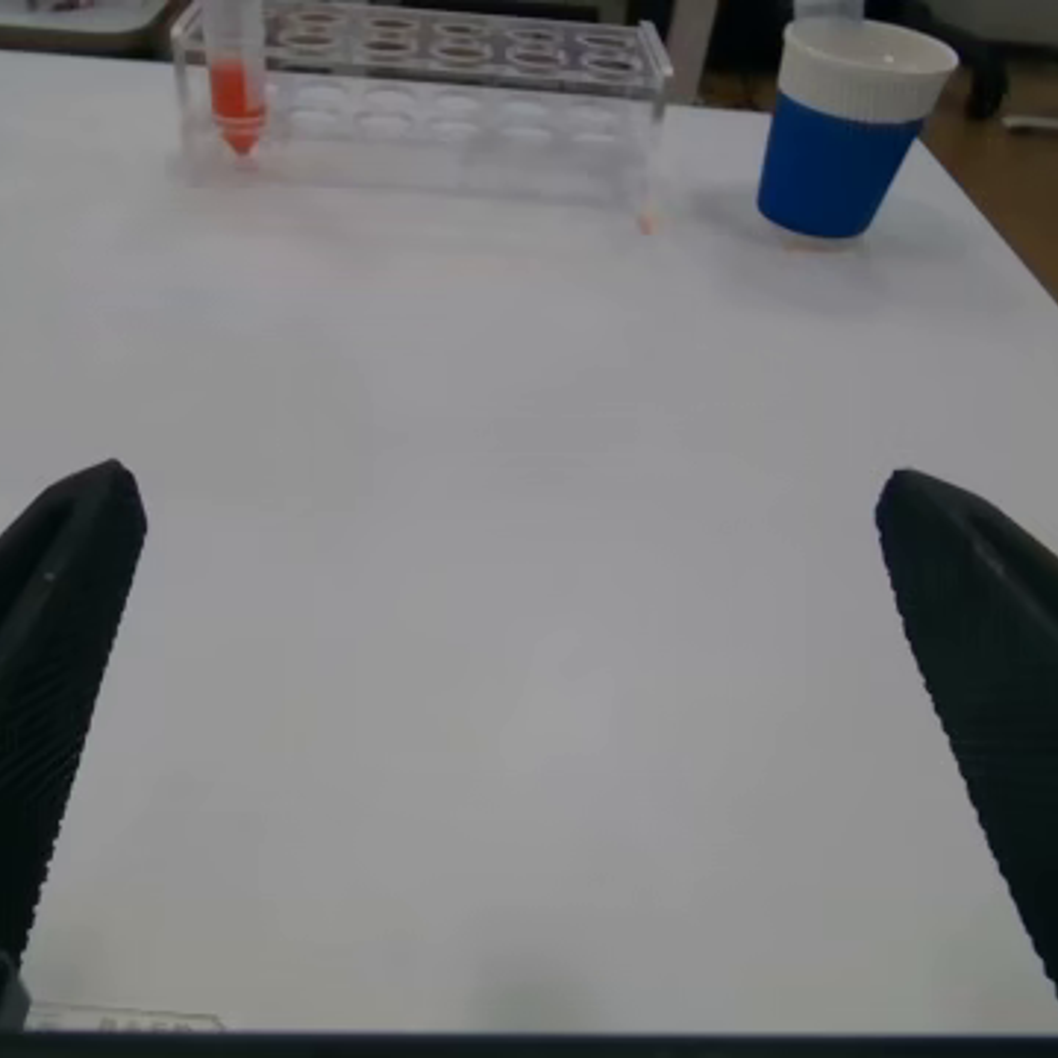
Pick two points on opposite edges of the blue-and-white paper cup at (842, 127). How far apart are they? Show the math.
True size ~ 6.4 cm
Endpoints: (774, 116), (913, 140)
Size in pixels = sqrt((913 - 774)**2 + (140 - 116)**2) = 141 px
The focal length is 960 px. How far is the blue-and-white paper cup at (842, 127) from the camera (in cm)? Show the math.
Distance from the camera = focal length * true size / size in pixels = 960 * 6.4 / 141 = 43.6 cm
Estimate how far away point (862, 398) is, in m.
0.395
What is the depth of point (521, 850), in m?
0.242
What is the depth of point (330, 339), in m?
0.399
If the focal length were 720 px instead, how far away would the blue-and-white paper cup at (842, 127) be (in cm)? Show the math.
Distance from the camera = focal length * true size / size in pixels = 720 * 6.4 / 141 = 32.7 cm
